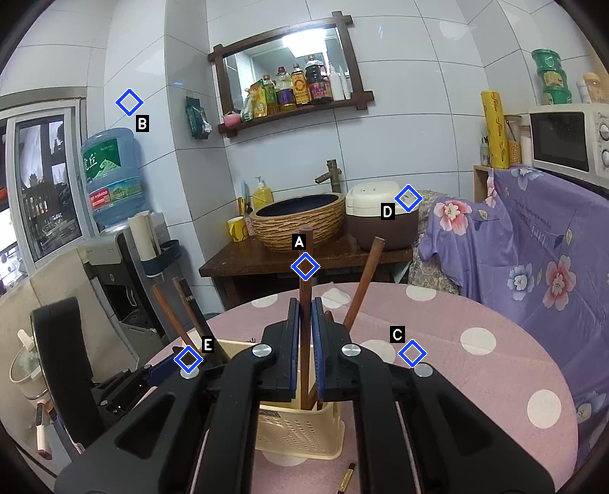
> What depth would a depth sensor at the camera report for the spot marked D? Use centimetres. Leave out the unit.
68.2
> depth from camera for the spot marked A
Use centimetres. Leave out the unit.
11.5
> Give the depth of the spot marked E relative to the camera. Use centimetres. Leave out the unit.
18.0
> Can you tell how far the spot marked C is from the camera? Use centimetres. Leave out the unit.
32.5
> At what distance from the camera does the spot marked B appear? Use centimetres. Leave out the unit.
69.6
